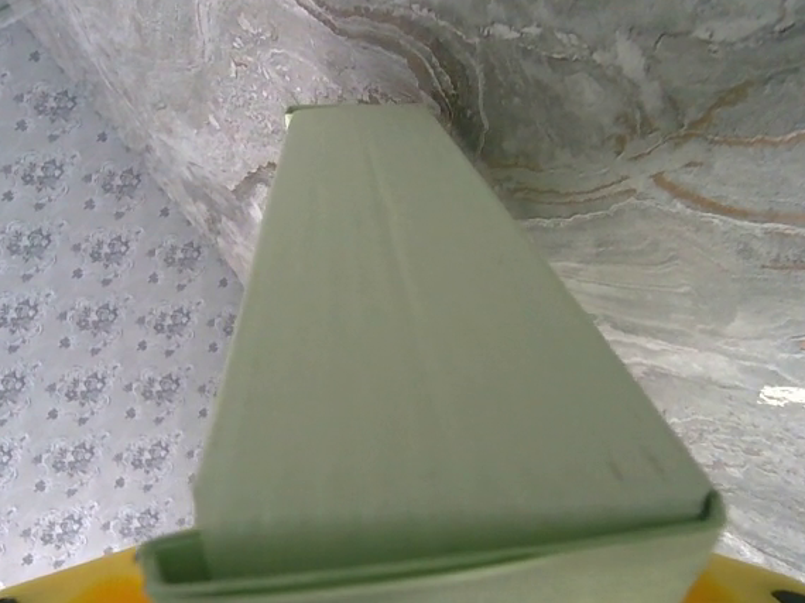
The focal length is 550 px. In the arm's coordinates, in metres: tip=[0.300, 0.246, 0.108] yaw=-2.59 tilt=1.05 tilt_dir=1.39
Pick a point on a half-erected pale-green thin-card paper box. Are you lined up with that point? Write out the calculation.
Half-erected pale-green thin-card paper box: at (442, 480)
Going straight down, the gripper lands at: (716, 225)
Offset right in the image ~ 0.001 m
Offset up in the image ~ 0.046 m (measured in the arm's xy plane; from this camera angle, the point appears below the landing spot)
Image right, in the arm's axes = (cos(yaw), sin(yaw)) = (cos(-2.59), sin(-2.59)) = (-0.852, -0.524)
Image up, in the arm's axes = (-sin(yaw), cos(yaw)) = (0.524, -0.852)
Move = offset right * image right + offset up * image up = 0.001 * (-0.852, -0.524) + 0.046 * (0.524, -0.852) = (0.023, -0.040) m
New position = tip + move = (0.300, 0.246) + (0.023, -0.040) = (0.323, 0.206) m
Distance to move = sqrt(0.023**2 + (-0.040)**2) = 0.046 m
Lined up (within 0.02 m)? 0.046 >= 0.02, so no
